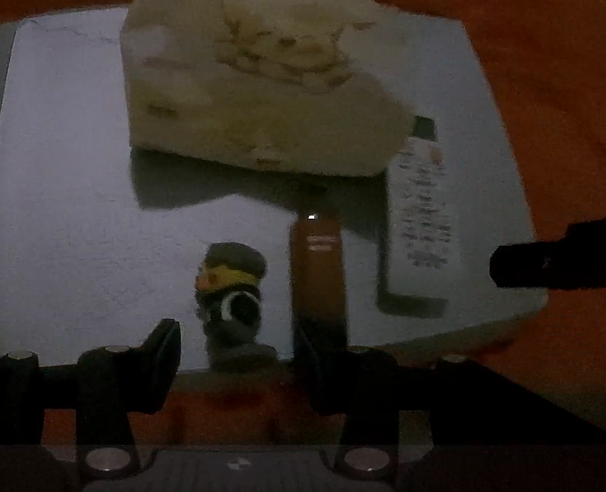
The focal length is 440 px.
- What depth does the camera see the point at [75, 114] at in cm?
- 22.9 cm
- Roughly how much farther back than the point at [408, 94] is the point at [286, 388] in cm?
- 3.7 cm
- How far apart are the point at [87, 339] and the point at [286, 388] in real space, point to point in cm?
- 11.1 cm
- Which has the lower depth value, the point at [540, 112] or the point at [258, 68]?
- the point at [258, 68]
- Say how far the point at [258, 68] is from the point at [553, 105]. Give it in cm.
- 34.8 cm
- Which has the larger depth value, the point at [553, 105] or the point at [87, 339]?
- the point at [553, 105]
